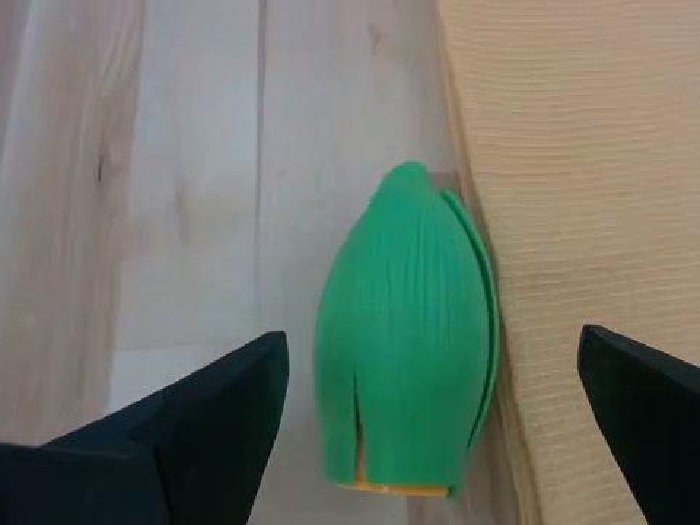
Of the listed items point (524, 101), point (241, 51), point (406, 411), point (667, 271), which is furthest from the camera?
point (241, 51)

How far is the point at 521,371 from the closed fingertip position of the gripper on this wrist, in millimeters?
43

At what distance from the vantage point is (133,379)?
15.0 cm

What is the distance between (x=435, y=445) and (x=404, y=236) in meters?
0.050

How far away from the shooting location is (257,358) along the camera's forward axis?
0.091 metres

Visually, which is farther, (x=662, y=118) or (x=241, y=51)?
(x=241, y=51)

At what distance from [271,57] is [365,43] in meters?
0.037

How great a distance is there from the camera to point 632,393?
8.2cm

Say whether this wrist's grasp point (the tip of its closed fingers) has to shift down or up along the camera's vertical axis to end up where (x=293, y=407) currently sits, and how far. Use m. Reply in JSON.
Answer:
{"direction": "down", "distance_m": 0.024}

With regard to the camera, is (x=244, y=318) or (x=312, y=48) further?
(x=312, y=48)

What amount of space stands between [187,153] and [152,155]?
0.012 m

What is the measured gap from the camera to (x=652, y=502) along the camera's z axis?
7.7 centimetres

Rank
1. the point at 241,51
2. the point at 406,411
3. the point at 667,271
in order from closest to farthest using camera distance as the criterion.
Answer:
the point at 406,411 → the point at 667,271 → the point at 241,51

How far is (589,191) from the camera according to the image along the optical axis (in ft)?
0.505

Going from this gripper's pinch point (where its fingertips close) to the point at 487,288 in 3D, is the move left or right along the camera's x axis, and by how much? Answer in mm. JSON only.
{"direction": "right", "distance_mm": 20}

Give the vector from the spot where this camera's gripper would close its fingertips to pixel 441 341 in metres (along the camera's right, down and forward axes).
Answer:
(0.002, -0.002, 0.001)

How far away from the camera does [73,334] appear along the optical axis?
6.08 inches

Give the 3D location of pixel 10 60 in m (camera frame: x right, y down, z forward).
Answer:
(-0.127, -0.076, 0.188)

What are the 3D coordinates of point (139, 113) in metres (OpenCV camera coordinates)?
(-0.077, -0.055, 0.180)

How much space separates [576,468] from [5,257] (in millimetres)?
189

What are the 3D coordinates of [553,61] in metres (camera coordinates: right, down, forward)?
(0.076, -0.075, 0.171)

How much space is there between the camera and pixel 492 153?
15.8 cm

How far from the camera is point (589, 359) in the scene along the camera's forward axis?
98 millimetres

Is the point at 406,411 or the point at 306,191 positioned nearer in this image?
the point at 406,411

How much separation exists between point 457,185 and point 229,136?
0.085m

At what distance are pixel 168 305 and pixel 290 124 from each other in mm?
77

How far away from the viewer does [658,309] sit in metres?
0.141
